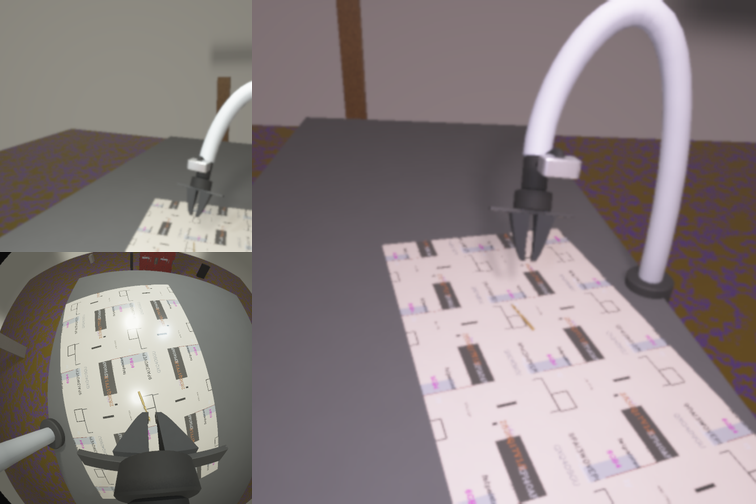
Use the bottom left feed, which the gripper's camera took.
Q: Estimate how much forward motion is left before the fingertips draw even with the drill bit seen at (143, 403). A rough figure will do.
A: 10 centimeters along the approach axis.
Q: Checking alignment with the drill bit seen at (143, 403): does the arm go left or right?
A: Looks like left.
